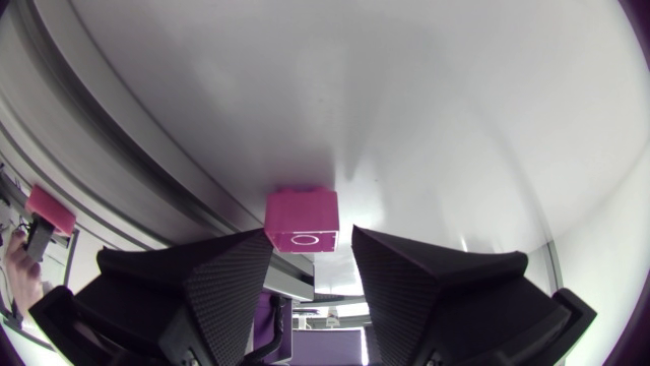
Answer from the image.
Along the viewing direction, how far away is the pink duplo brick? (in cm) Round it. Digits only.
11
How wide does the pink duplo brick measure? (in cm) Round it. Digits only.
3
